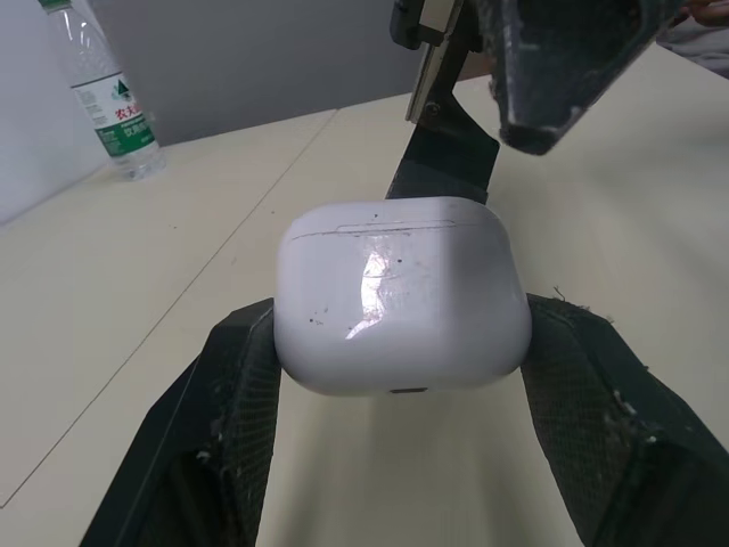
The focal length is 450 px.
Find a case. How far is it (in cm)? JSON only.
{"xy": [406, 302], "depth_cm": 8.1}
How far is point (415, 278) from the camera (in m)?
0.08
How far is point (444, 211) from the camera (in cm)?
9.1
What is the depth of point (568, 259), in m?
0.24
